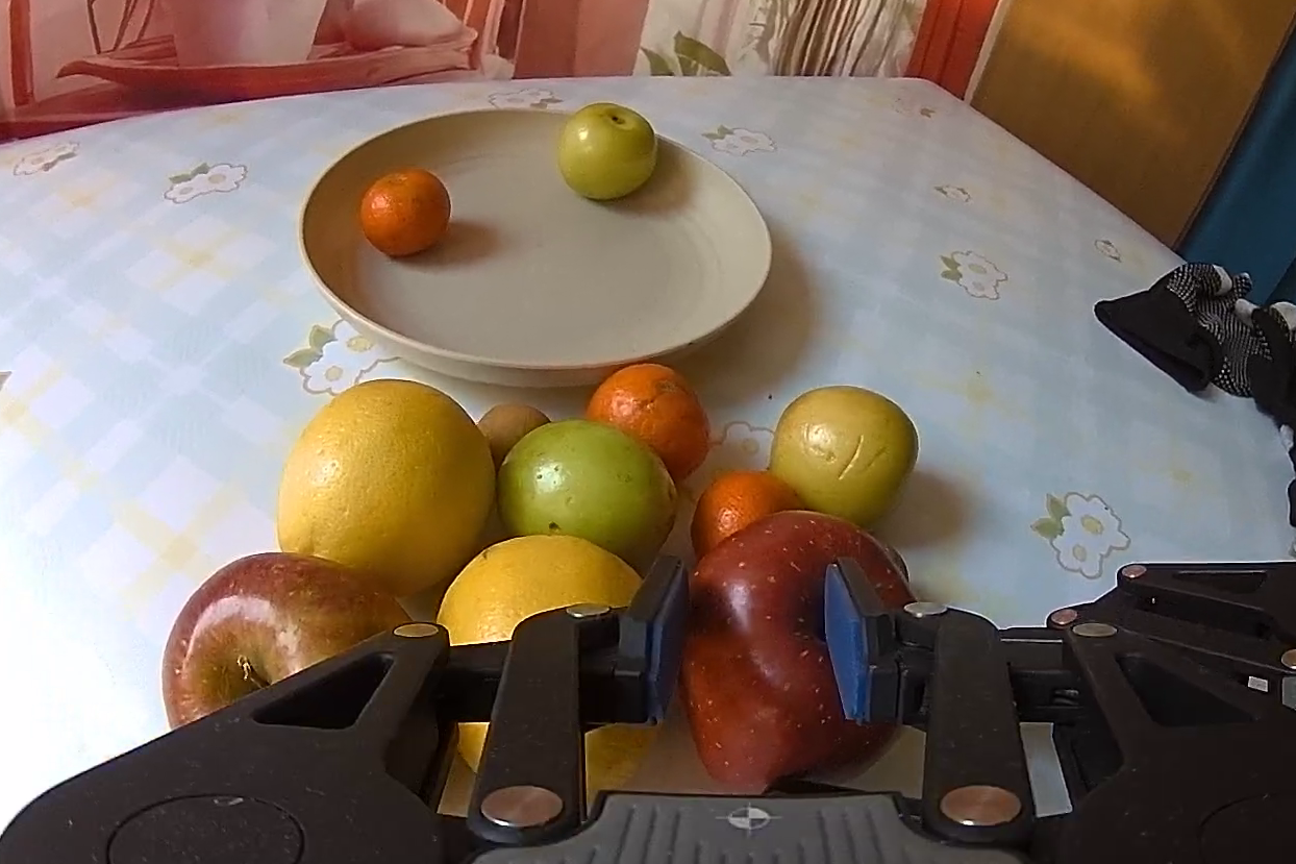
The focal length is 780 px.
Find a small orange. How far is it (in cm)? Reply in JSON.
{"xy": [403, 206], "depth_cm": 28.2}
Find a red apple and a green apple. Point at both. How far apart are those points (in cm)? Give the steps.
Red apple: at (265, 616), depth ≈ 12.8 cm
Green apple: at (606, 146), depth ≈ 34.1 cm
Gap across the image ≈ 15.9 cm
Depth gap = 34.1 - 12.8 = 21.3 cm
Distance = √(gap across the image² + depth gap²) = √(15.9² + 21.3²) = 26.6 cm
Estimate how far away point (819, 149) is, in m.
0.483
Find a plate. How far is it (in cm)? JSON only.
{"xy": [543, 287], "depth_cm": 30.9}
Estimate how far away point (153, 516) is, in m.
0.188
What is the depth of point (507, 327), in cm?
28.6
